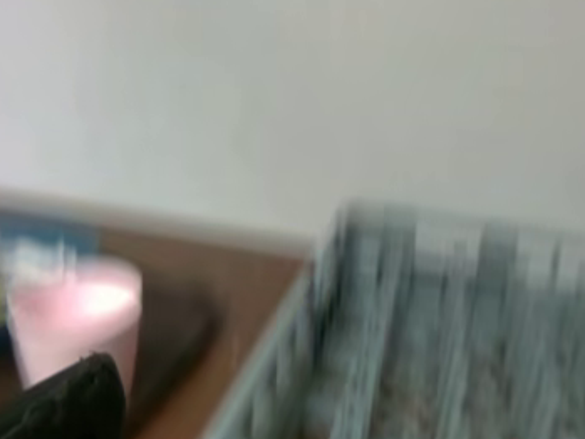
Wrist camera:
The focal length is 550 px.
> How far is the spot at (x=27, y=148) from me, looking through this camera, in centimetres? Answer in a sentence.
The depth of the spot at (x=27, y=148) is 72.5 cm.
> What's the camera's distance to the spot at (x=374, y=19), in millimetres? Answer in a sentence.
The z-distance from the camera to the spot at (x=374, y=19) is 562 mm.
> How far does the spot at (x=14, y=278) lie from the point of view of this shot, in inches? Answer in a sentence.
Measured from the camera, the spot at (x=14, y=278) is 20.3 in away.
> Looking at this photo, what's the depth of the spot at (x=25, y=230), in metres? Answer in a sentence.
The distance from the camera to the spot at (x=25, y=230) is 0.571 m.
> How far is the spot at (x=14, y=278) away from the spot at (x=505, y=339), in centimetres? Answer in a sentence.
The actual distance between the spot at (x=14, y=278) and the spot at (x=505, y=339) is close to 43.7 cm.
